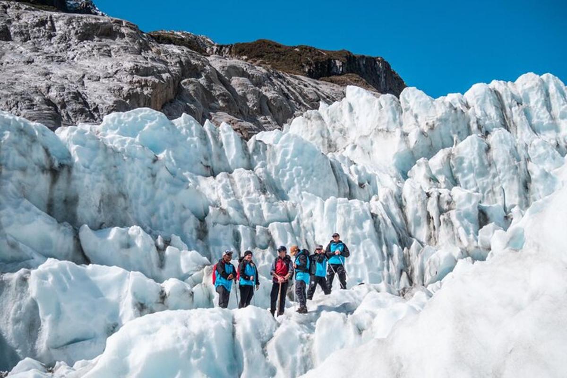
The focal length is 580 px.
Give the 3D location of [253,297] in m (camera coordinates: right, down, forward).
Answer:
(-0.89, 3.18, 17.02)

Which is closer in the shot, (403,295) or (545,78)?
(403,295)

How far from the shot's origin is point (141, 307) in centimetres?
1438

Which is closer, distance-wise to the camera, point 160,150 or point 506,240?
point 506,240

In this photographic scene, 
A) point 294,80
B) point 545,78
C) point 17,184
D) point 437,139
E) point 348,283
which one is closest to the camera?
point 17,184

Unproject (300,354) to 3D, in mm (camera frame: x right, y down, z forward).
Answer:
(321, 3083, 10844)

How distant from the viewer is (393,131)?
31953 mm

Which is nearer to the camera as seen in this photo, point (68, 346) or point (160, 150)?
point (68, 346)

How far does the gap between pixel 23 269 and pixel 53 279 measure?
821 mm

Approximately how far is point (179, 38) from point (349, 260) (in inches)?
2370

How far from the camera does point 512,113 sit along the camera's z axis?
35562mm

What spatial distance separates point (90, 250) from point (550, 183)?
21.8 m

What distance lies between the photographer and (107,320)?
13984mm

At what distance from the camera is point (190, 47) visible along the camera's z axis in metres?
70.5

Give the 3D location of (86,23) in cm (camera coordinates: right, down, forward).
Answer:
(-1450, -1216, 4291)

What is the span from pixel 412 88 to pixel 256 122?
606 inches

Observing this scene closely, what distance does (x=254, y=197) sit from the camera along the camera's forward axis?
22828mm

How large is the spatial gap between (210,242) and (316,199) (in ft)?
16.3

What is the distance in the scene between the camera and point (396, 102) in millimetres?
34250

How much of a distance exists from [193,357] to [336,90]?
188ft

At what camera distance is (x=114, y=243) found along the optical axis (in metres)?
17.2

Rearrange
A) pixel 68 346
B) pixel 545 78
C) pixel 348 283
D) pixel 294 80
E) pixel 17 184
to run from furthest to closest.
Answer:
pixel 294 80 > pixel 545 78 > pixel 348 283 > pixel 17 184 > pixel 68 346

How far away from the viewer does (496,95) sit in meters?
36.1
